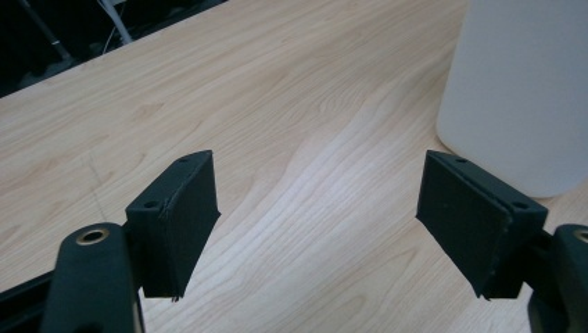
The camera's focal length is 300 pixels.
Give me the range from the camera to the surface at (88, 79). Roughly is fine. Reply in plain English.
Seen from the camera, the surface at (88, 79) lies at a depth of 40 cm.
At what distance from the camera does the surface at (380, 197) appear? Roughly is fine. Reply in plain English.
As far as I can tell, the surface at (380, 197) is 23 cm from the camera.
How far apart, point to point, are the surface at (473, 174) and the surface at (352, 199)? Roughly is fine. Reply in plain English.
The estimated distance from the surface at (352, 199) to the surface at (473, 174) is 15 cm.
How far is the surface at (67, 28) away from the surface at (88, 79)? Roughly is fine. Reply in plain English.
The 3D distance between the surface at (67, 28) and the surface at (88, 79) comes to 178 cm.
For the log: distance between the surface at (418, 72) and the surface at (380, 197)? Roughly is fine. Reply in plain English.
From the surface at (418, 72) to the surface at (380, 197) it is 17 cm.
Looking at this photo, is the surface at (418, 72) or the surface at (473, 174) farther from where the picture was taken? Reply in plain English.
Comparing the surface at (473, 174) and the surface at (418, 72), the more distant object is the surface at (418, 72).
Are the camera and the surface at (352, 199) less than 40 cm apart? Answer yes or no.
Yes
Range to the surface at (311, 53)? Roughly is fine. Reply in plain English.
Measured from the camera, the surface at (311, 53) is 37 cm away.
